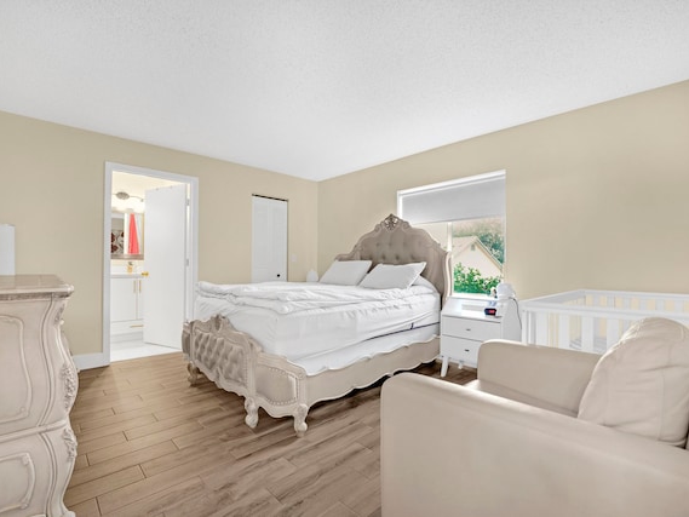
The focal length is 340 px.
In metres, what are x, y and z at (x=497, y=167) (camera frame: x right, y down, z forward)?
(1.65, -0.98, 3.64)

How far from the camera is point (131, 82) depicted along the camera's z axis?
264cm

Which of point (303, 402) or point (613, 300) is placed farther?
point (613, 300)

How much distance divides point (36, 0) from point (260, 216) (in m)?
3.37

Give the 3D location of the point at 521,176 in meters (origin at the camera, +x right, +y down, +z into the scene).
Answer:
(1.82, -0.85, 3.47)

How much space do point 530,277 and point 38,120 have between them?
5176 millimetres

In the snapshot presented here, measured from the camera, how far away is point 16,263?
3.27 metres

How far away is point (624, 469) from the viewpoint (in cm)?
68

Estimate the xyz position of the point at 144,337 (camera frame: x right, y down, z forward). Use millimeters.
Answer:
(-2737, 1079, 4634)

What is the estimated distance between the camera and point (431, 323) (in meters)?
3.55

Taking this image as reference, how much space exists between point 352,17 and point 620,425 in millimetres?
2212

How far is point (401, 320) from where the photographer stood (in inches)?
122

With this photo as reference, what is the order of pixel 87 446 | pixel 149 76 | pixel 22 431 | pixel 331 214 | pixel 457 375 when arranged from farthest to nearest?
pixel 331 214, pixel 457 375, pixel 149 76, pixel 87 446, pixel 22 431

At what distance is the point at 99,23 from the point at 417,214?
3519 millimetres

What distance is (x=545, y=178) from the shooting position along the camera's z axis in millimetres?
3307

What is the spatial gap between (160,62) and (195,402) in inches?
99.5

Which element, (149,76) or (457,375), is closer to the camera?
(149,76)

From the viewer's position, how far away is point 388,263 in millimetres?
4374

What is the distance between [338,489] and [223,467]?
64 cm

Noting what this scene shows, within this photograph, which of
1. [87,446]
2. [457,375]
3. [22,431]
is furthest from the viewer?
[457,375]

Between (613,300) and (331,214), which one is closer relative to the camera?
(613,300)

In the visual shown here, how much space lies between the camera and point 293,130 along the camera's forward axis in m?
3.59

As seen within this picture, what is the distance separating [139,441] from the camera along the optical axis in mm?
2088
